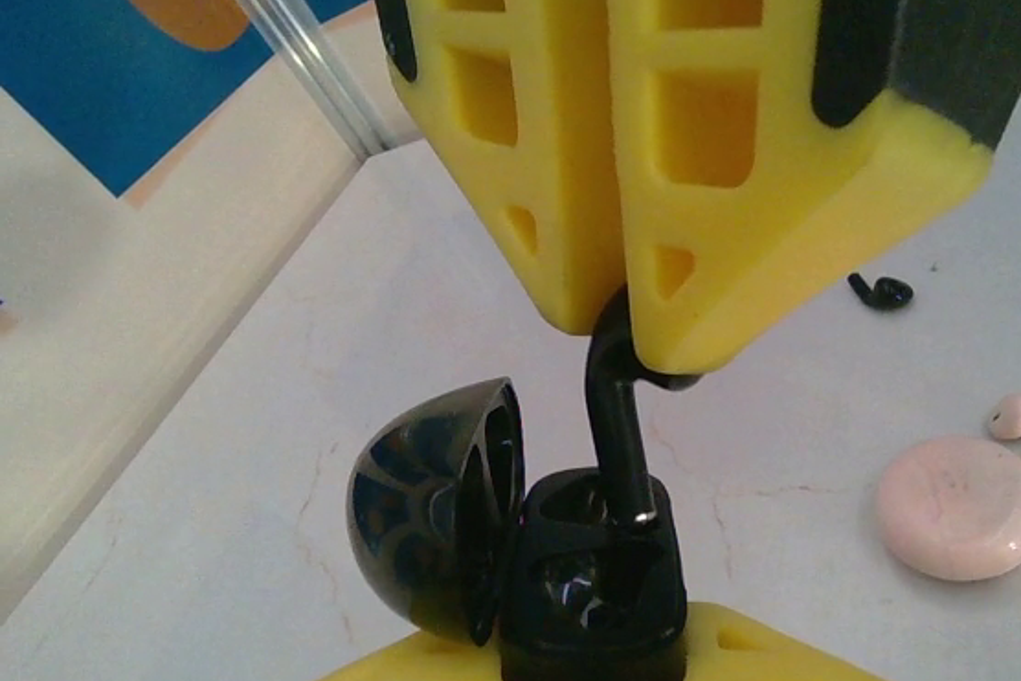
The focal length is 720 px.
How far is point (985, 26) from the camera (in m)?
0.06
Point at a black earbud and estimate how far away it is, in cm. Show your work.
Position in the image: (891, 294)
Edges: (855, 291), (912, 297)
Apparent size = sqrt((912 - 855)**2 + (297 - 291)**2) = 57 px
Real size ~ 2.4 cm
Depth = focal length * real size / apparent size = 720 * 2.4 / 57 = 30.3 cm
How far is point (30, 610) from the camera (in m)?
0.46
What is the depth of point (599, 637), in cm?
7.3
